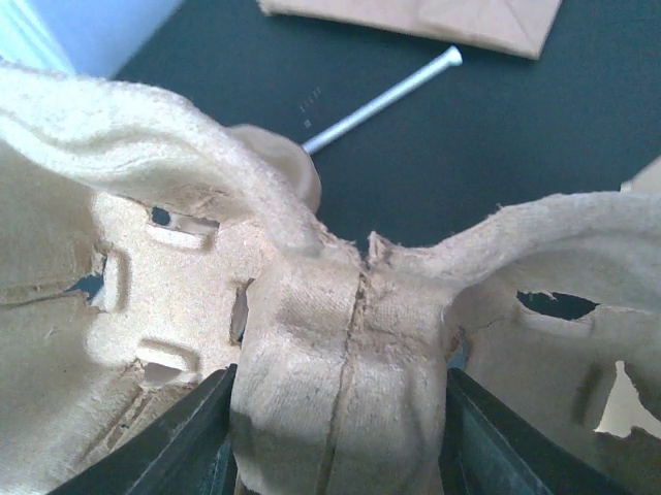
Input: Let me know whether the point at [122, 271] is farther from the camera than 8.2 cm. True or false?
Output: True.
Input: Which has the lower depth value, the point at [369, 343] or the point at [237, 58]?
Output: The point at [369, 343].
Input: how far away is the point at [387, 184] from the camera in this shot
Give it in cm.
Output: 35.8 cm.
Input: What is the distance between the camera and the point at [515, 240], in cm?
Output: 6.8 cm.
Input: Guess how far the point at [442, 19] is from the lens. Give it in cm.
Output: 37.6 cm.
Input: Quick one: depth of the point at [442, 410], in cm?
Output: 7.3 cm.
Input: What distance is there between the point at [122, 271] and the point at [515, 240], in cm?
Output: 10.0 cm.
